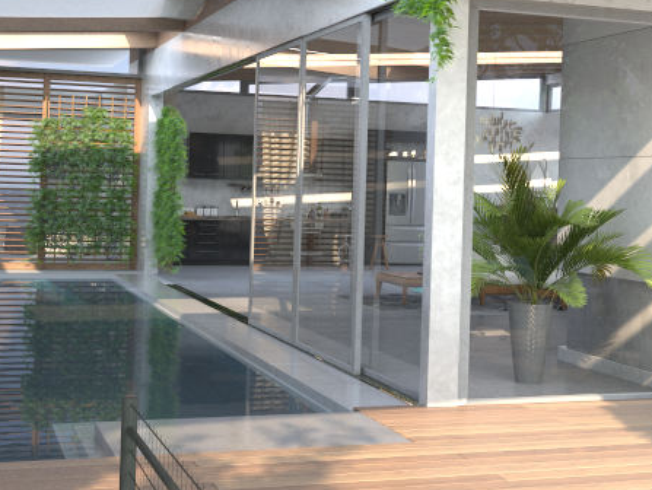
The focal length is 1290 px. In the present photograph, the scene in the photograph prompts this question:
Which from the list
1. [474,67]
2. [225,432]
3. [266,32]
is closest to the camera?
[225,432]

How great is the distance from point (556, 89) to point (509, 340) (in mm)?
1695

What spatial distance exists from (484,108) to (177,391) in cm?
300

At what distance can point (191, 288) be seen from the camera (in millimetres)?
17840

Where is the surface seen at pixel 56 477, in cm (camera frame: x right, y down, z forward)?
(-123, 107, 623)

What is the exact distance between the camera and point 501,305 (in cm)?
844

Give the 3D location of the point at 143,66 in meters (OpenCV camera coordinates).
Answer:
(-2.89, -2.86, 21.00)

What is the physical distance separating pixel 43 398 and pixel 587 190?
3904 millimetres

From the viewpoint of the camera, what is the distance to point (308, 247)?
440 inches

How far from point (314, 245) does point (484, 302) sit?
284cm

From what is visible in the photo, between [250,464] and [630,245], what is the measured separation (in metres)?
3.43

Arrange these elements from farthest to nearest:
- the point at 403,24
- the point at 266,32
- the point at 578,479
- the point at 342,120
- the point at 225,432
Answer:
1. the point at 266,32
2. the point at 342,120
3. the point at 403,24
4. the point at 225,432
5. the point at 578,479

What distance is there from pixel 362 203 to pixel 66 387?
8.16 feet

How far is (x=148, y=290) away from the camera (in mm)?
17230

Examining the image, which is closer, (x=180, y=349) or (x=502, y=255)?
(x=502, y=255)

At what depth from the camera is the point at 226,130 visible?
76.3ft

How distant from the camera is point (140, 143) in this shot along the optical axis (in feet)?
69.4

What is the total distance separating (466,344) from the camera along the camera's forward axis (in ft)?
27.4

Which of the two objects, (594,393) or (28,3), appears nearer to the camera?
(594,393)

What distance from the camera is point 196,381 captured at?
986 centimetres

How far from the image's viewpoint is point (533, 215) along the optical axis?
848 cm

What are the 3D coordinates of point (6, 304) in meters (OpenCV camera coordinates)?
(-3.69, 0.67, 15.68)

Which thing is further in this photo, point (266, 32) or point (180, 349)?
point (266, 32)
